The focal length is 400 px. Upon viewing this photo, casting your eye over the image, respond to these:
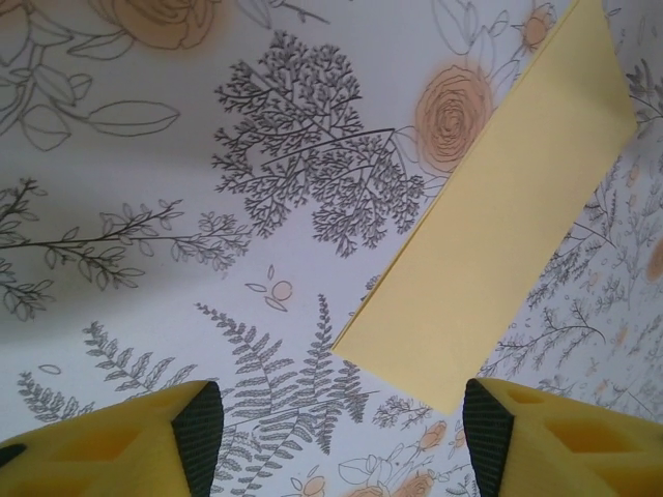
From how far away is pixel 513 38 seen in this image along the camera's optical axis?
15.7 centimetres

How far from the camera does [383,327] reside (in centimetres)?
16.9

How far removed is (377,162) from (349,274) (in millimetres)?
42

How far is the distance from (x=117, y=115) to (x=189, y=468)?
0.08 metres

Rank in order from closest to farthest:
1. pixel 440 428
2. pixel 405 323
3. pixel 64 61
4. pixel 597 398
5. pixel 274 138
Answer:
1. pixel 64 61
2. pixel 274 138
3. pixel 405 323
4. pixel 440 428
5. pixel 597 398

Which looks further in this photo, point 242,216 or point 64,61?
point 242,216

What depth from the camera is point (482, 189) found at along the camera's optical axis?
17.5cm

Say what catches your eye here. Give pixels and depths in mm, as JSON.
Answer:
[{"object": "paper", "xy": [497, 238], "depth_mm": 191}]

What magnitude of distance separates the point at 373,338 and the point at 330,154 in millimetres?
79

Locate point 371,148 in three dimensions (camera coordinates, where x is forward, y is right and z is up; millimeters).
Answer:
(139, 12, 35)

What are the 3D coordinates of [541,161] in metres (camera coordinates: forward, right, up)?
(0.190, 0.098, 0.042)

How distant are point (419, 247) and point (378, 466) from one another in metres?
0.11

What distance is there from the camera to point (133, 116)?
99 mm

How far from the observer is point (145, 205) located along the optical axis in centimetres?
10.7

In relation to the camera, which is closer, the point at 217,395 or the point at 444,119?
the point at 217,395

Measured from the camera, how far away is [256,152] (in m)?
0.12

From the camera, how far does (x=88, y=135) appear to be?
3.76 inches

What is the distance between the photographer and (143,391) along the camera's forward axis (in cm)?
12.3
